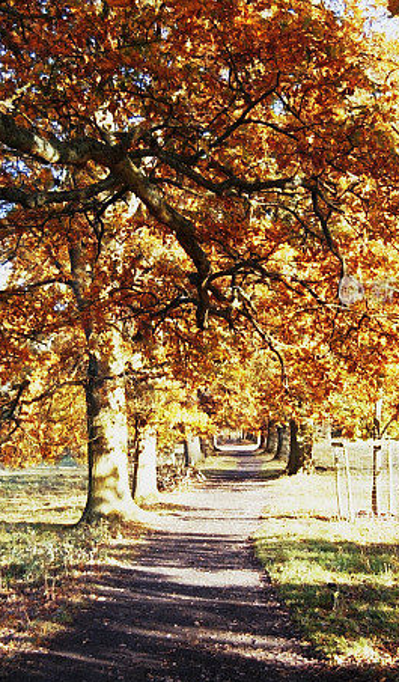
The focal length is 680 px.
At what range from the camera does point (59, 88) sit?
771cm

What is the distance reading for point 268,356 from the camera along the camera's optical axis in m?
16.8

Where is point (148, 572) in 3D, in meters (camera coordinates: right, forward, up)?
(-0.89, 12.14, -3.99)

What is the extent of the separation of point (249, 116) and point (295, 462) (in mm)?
26877

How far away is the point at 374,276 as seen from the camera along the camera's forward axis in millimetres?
9699

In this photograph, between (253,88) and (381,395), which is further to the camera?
(381,395)

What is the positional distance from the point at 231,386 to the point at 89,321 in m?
11.4

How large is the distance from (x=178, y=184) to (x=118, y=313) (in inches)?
116

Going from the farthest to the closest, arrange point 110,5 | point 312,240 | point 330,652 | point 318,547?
point 318,547 > point 312,240 > point 330,652 > point 110,5

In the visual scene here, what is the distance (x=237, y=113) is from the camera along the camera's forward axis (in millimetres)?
8913

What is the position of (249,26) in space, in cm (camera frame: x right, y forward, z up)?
(51, 679, 325)

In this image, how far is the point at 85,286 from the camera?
47.7 feet

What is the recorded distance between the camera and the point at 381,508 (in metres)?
19.3

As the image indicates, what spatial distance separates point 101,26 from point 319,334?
6.27 m

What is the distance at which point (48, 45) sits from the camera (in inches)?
274

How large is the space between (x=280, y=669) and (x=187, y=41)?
673 centimetres

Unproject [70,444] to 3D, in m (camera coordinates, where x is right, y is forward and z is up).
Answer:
(-3.96, 21.12, -3.14)

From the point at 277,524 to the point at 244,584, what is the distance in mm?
6370

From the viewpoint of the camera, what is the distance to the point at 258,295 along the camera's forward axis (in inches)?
482

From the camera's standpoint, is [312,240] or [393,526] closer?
[312,240]

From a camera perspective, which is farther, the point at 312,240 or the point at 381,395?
the point at 381,395

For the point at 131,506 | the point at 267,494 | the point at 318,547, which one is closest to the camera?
the point at 318,547

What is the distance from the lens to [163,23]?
7162mm
